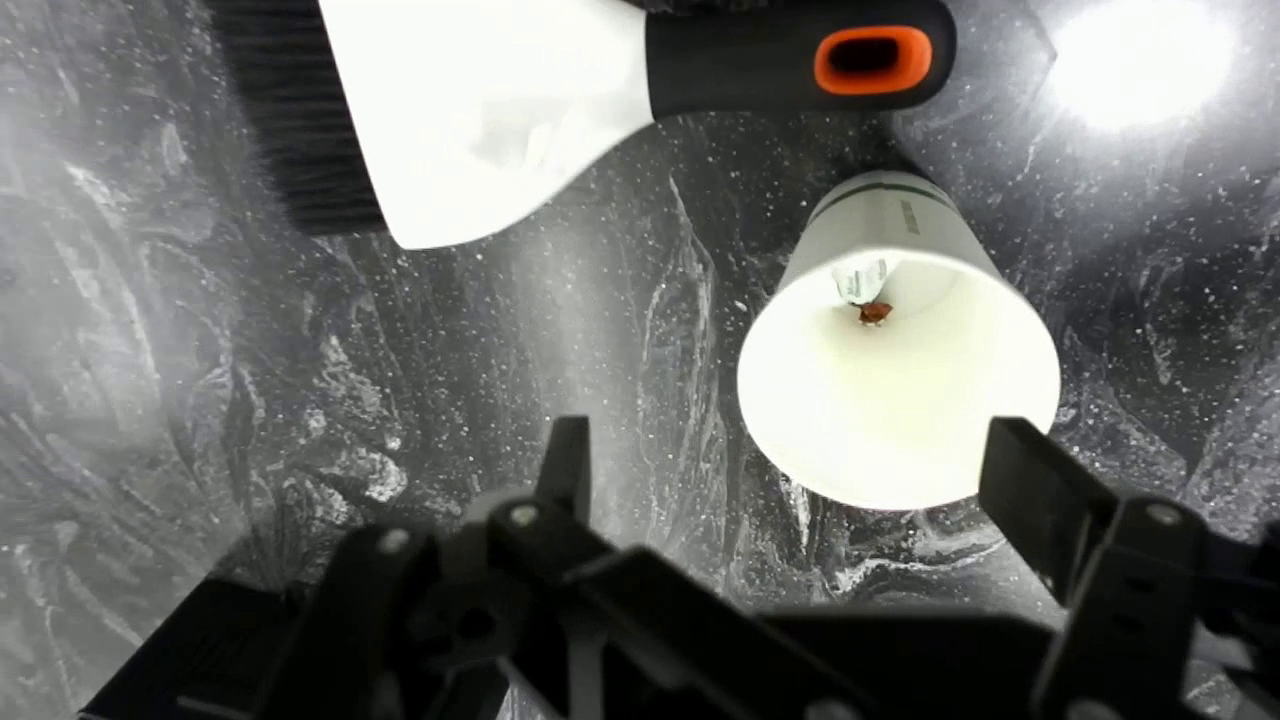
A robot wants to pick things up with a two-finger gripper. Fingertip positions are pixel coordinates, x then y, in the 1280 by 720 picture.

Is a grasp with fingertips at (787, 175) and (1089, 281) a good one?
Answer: No

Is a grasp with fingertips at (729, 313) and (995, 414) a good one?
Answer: Yes

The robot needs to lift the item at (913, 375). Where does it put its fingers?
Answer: [[752, 276], [983, 427]]

